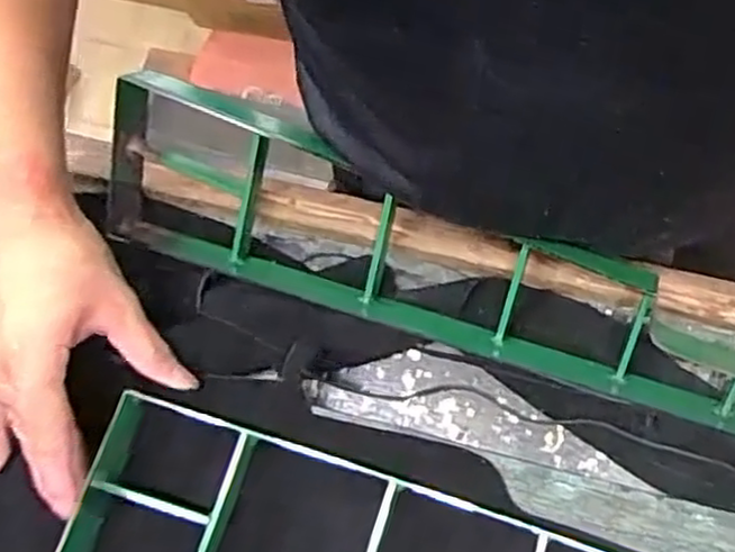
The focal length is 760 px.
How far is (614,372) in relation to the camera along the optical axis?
45.6 cm

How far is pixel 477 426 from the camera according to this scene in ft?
1.576

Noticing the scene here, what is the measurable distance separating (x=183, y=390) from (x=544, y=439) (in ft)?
0.725

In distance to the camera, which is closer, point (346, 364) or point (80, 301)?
point (80, 301)

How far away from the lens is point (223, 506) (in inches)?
17.59

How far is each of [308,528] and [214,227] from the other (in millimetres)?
225

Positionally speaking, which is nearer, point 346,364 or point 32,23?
point 32,23

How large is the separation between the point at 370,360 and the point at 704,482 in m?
0.223

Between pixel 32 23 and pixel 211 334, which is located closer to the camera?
pixel 32 23

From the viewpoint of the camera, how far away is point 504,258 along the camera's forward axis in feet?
1.599

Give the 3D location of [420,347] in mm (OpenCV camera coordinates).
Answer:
(38, 47, 505)

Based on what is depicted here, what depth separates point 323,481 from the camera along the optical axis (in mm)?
471

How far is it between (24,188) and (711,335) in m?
0.413

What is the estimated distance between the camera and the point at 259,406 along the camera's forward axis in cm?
49.4

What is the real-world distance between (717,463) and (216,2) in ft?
5.091

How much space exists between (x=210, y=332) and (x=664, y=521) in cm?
30.1

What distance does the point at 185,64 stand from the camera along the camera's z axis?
1.740 meters

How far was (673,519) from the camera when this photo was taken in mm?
416

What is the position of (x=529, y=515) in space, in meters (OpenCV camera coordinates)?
(0.096, 0.139, 0.434)

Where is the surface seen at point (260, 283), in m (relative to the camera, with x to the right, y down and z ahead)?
(-0.067, 0.005, 0.530)

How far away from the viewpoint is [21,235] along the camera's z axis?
0.456 metres
